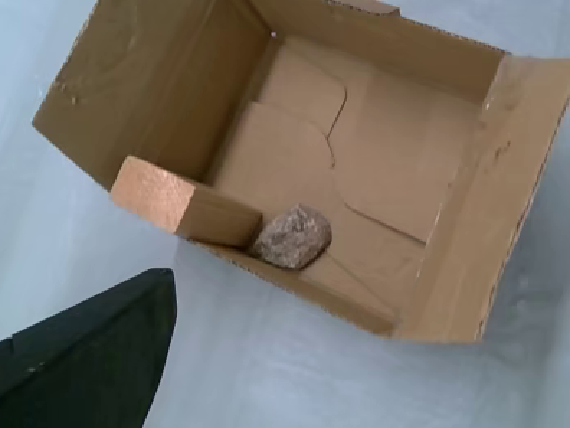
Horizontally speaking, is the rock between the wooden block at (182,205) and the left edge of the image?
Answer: no
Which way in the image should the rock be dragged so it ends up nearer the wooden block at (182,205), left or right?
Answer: left
